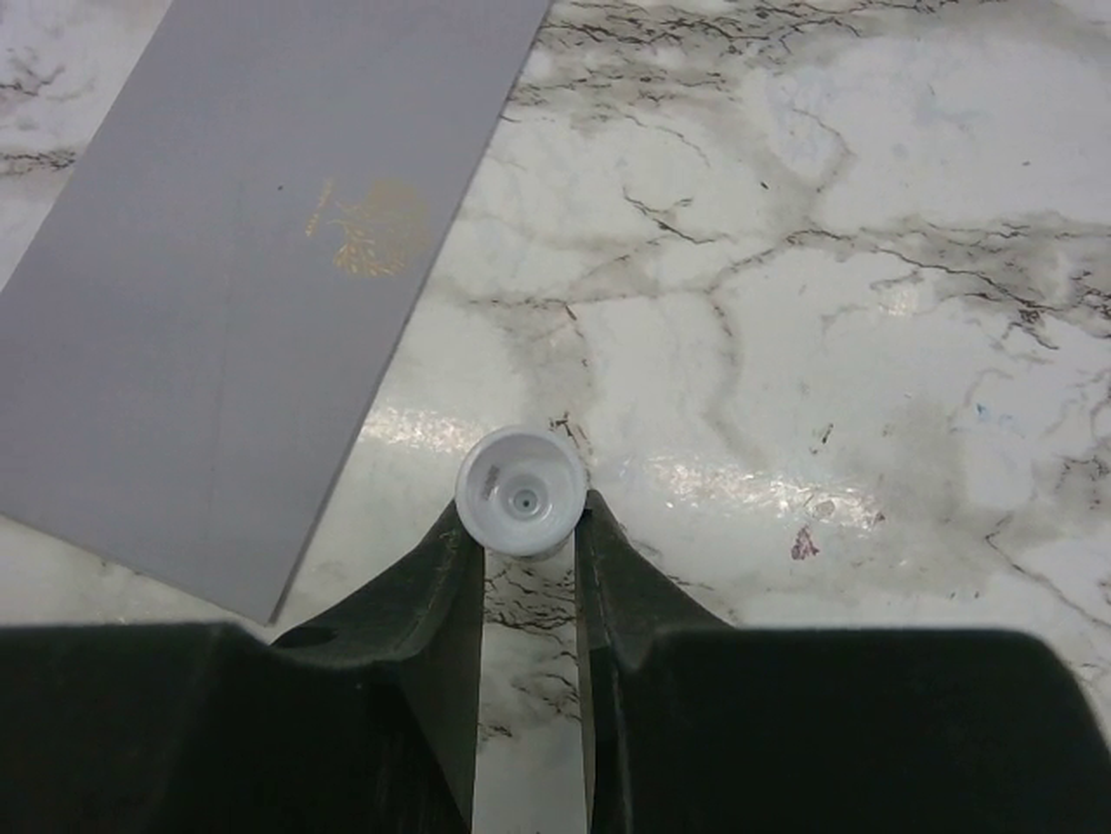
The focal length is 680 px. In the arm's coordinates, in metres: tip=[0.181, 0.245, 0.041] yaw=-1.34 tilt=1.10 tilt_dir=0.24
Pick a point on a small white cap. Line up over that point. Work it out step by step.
Small white cap: pixel (523, 478)
Spot straight below the gripper: (532, 510)
Gap right in the picture ≈ 0.001 m
Gap up in the picture ≈ 0.001 m
Picture right, in the arm's axes = (cos(yaw), sin(yaw)) = (cos(-1.34), sin(-1.34)) = (0.229, -0.973)
Picture up, in the arm's axes = (-sin(yaw), cos(yaw)) = (0.973, 0.229)
Move = gap right * picture right + gap up * picture up = 0.001 * (0.229, -0.973) + 0.001 * (0.973, 0.229) = (0.001, -0.001) m
New position = tip + move = (0.181, 0.245) + (0.001, -0.001) = (0.182, 0.244) m
Distance to move = sqrt(0.001^2 + (-0.001)^2) = 0.001 m
Lined up before moving (within 0.02 m)? 0.001 < 0.02, so yes
